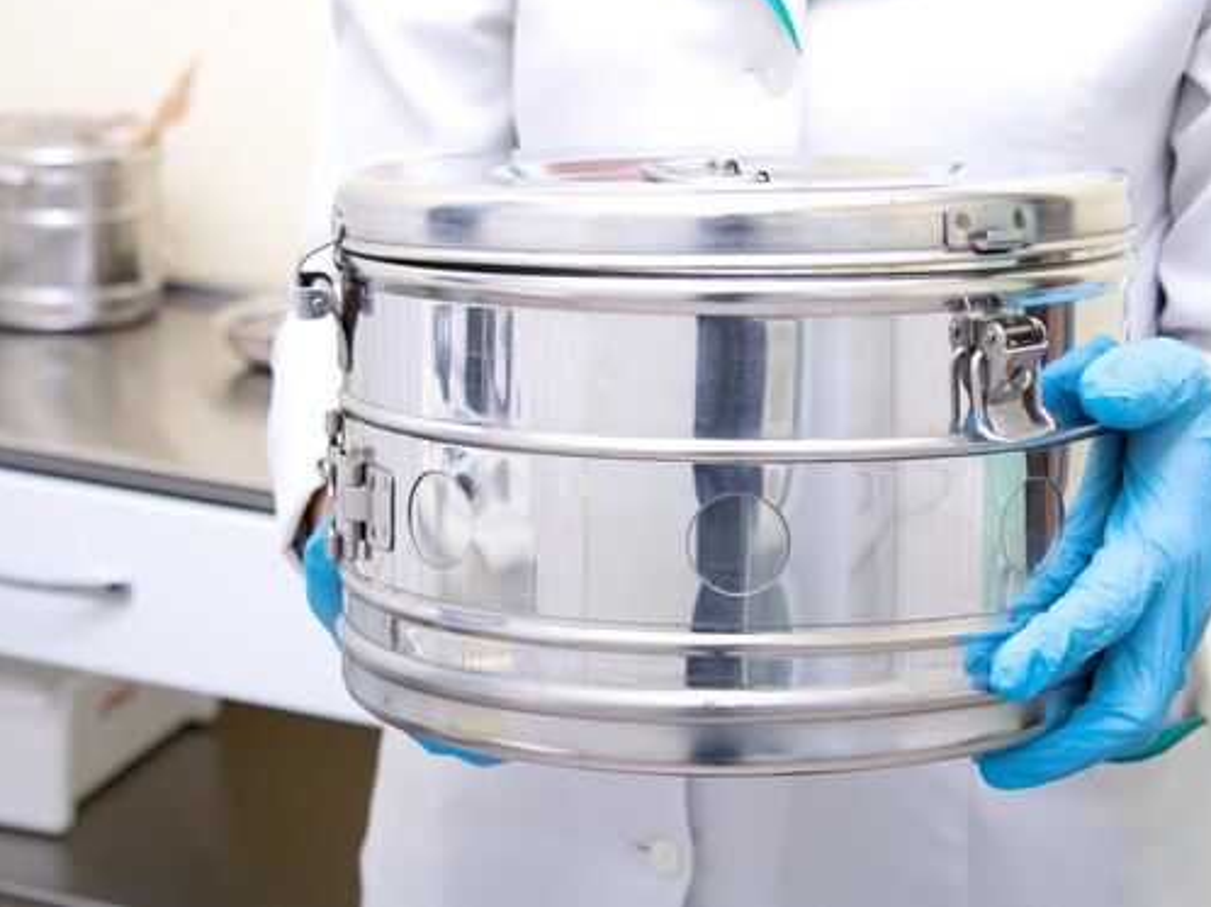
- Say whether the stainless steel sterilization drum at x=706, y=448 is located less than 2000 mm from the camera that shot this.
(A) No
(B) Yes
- B
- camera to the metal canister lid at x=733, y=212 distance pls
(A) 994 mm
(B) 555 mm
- A
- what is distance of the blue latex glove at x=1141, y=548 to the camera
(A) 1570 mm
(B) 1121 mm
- B
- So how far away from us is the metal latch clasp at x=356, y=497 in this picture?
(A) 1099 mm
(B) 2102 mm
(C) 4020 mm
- A
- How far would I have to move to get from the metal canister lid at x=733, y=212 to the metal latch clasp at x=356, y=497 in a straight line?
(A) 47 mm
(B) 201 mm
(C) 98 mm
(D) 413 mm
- B
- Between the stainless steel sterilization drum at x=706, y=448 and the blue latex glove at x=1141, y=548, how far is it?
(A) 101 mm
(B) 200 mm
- B
